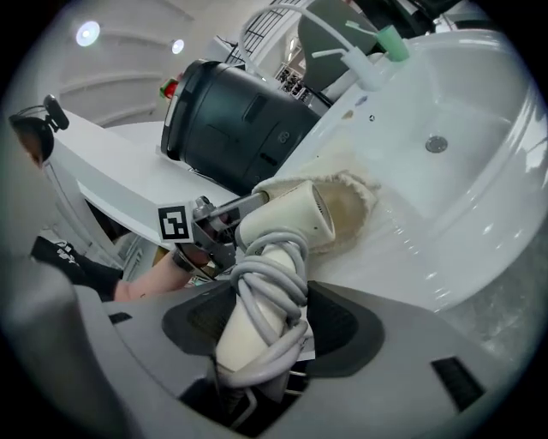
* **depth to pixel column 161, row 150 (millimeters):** 454
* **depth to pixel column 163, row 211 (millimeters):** 174
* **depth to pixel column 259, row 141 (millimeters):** 502
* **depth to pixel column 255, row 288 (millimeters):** 78
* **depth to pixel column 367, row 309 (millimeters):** 47
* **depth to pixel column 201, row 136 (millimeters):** 478
